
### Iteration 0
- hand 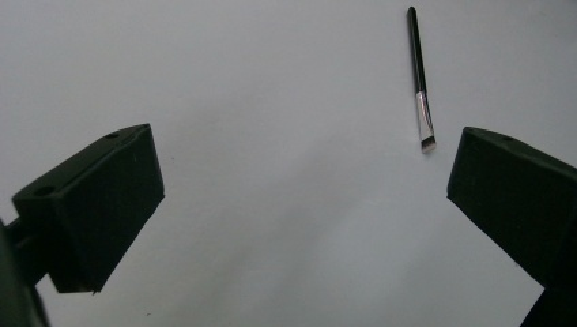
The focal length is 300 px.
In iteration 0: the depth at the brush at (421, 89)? 0.223 m
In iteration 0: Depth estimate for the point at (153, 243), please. 0.161 m

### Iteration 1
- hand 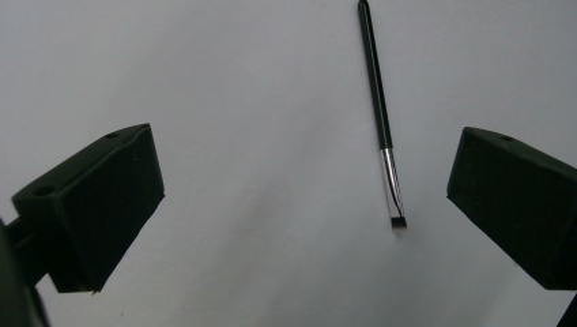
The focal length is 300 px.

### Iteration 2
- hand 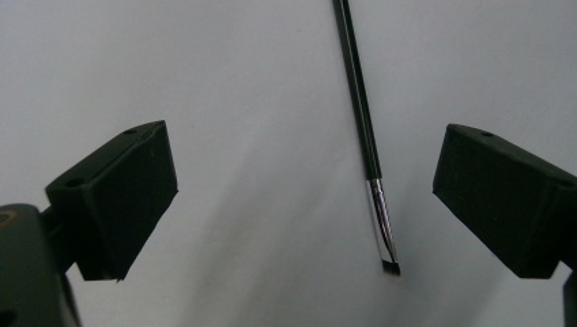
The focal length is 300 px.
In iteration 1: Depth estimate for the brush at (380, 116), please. 0.183 m
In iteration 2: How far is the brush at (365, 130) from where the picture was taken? 0.147 m
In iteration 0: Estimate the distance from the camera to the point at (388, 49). 0.245 m
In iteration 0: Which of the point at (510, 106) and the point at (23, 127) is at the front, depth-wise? the point at (23, 127)
